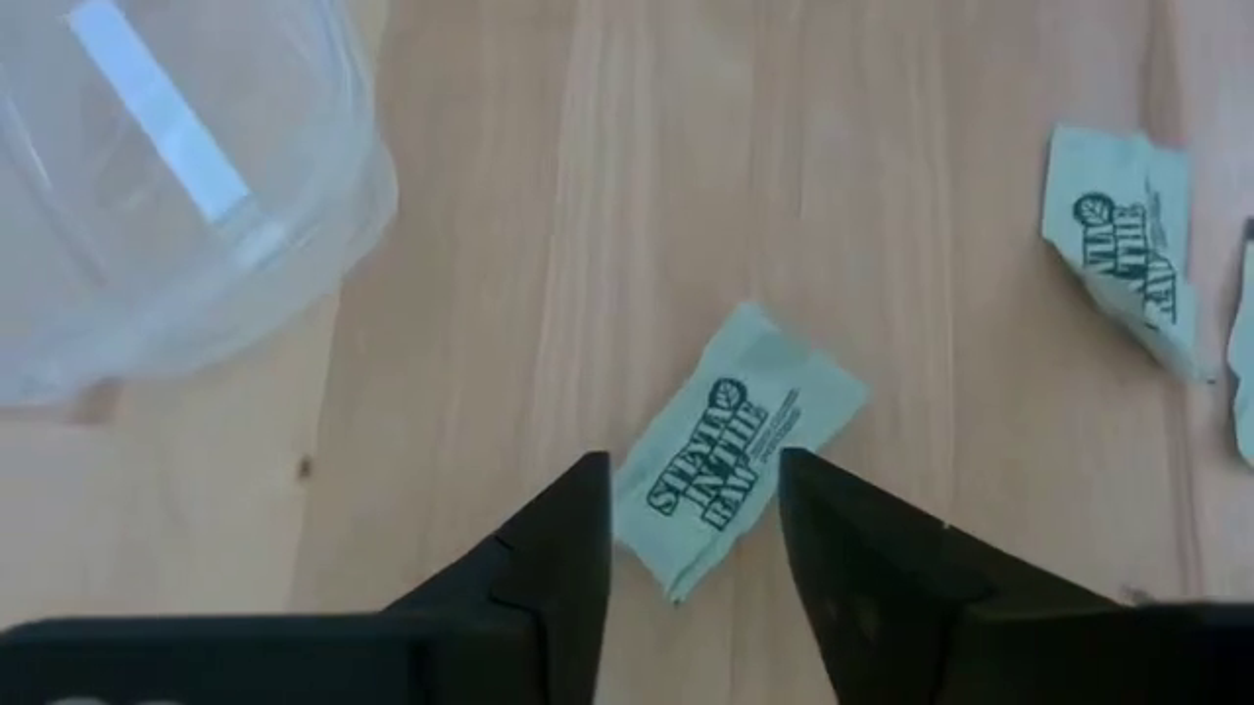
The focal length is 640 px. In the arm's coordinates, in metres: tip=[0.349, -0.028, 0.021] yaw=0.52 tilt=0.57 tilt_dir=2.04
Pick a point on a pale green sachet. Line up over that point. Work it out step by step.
Pale green sachet: at (769, 398)
Spot straight below the gripper: (678, 475)
Error right in the image ~ 0.020 m
Error up in the image ~ 0.016 m
Image right, in the arm's axes = (cos(yaw), sin(yaw)) = (cos(0.52), sin(0.52)) = (0.868, 0.497)
Image up, in the arm's axes = (-sin(yaw), cos(yaw)) = (-0.497, 0.868)
Move = error right * image right + error up * image up = 0.020 * (0.868, 0.497) + 0.016 * (-0.497, 0.868) = (0.009, 0.024) m
Target = tip + move = (0.349, -0.028) + (0.009, 0.024) = (0.358, -0.004) m
Length of the move = sqrt(0.009**2 + 0.024**2) = 0.026 m
Already lined up (within 0.02 m)? 0.026 >= 0.02, so no
